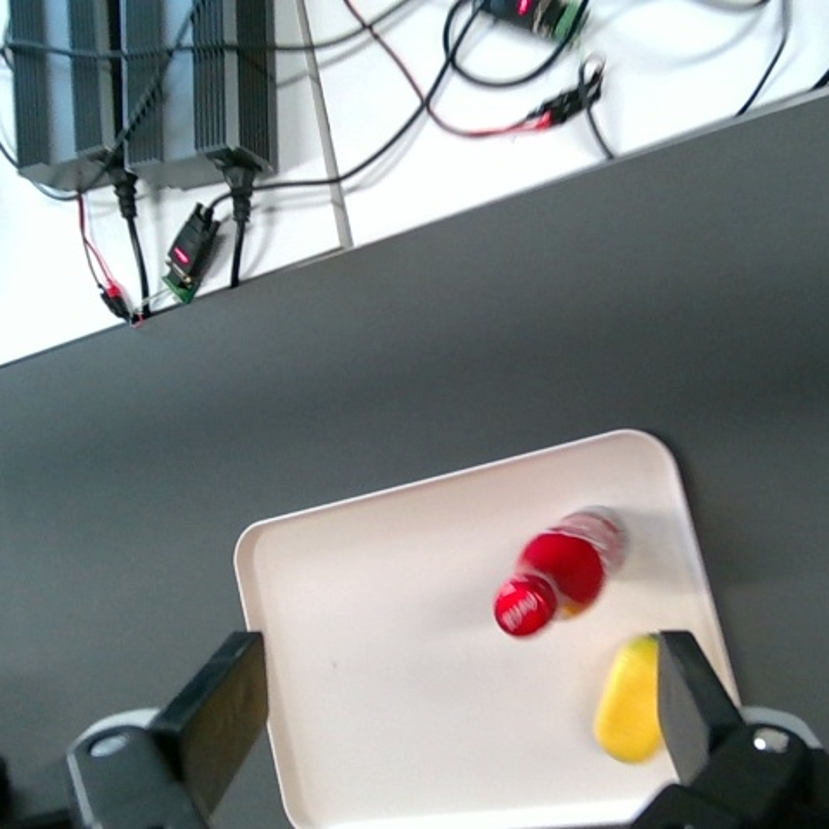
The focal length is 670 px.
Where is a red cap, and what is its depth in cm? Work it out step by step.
Location: (525, 605)
Opposite edges: (502, 628), (547, 583)
Apparent span = sqrt((547 - 502)^2 + (628 - 583)^2) = 64 px
Real span: about 3.4 cm
Distance from the camera = focal length * real span / apparent span = 670 * 3.4 / 64 = 35.6 cm
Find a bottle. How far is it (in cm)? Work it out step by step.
Location: (567, 562)
Opposite edges: (529, 542), (590, 603)
Apparent span = sqrt((590 - 529)^2 + (603 - 542)^2) = 86 px
Real span: about 4.9 cm
Distance from the camera = focal length * real span / apparent span = 670 * 4.9 / 86 = 38.2 cm
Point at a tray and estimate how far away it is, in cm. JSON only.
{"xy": [417, 717], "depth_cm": 51.5}
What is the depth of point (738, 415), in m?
0.45
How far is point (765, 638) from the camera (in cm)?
44.3
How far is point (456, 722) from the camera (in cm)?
50.5
